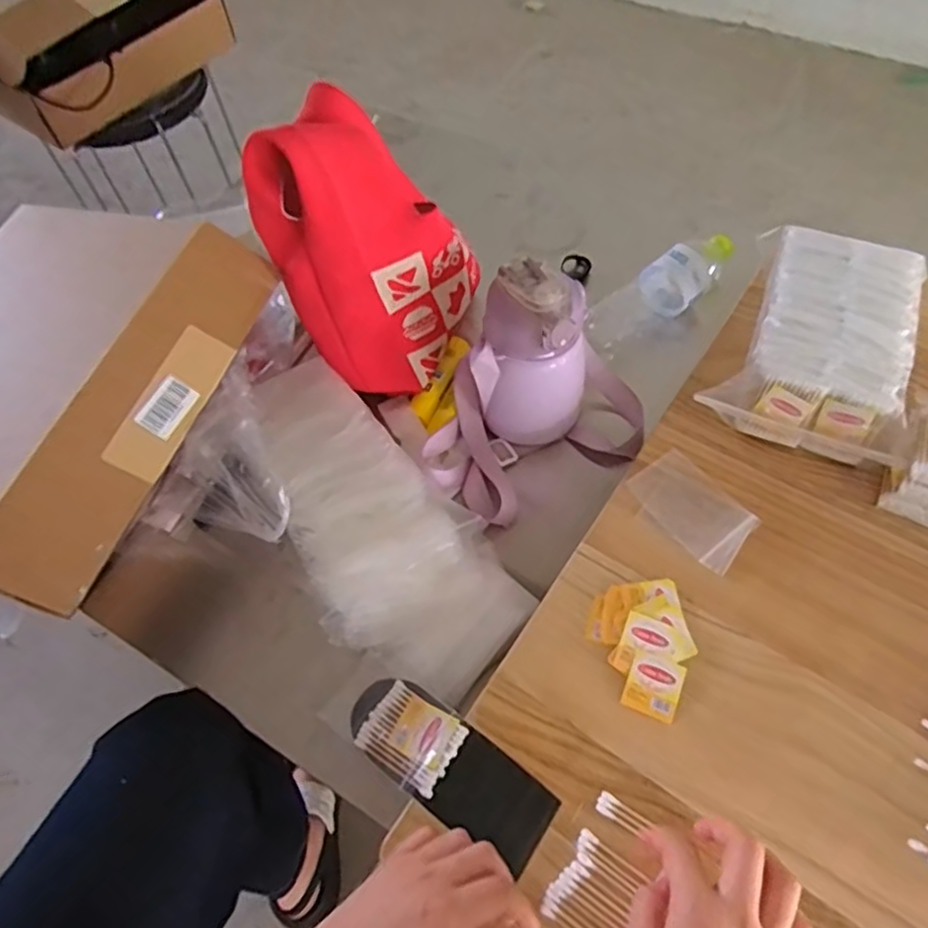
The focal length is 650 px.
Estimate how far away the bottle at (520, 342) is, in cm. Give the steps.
Edges: (527, 259), (527, 447)
Actual size ~ 17.3 cm
Size in the image = 447 - 259 = 188 px
Distance = focal length * actual size / size in the image = 650 * 17.3 / 188 = 59.8 cm
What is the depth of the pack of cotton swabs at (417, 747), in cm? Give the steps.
Edges: (359, 698), (448, 767)
Actual size ~ 8.4 cm
Size in the image = sqrt((448 - 359)**2 + (767 - 698)**2) = 113 px
Distance = focal length * actual size / size in the image = 650 * 8.4 / 113 = 48.3 cm
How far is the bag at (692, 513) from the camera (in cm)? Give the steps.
Edges: (640, 470), (739, 552)
Actual size ~ 11.1 cm
Size in the image = sqrt((739 - 640)**2 + (552 - 470)**2) = 129 px
Distance = focal length * actual size / size in the image = 650 * 11.1 / 129 = 55.9 cm
